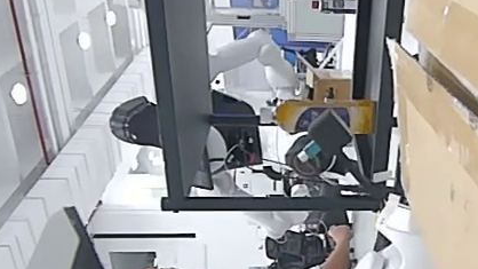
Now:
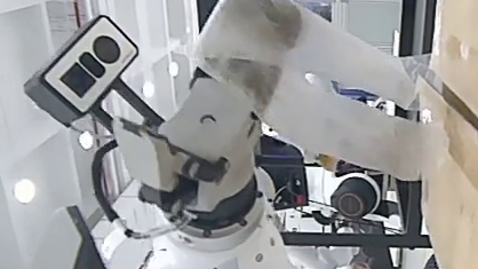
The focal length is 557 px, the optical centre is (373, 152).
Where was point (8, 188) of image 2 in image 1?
out of view
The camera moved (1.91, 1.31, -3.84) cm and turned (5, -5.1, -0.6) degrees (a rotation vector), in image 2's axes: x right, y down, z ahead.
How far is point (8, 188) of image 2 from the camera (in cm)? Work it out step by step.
In image 1: out of view, so can't triangulate
Estimated depth ≈ 454.6 cm
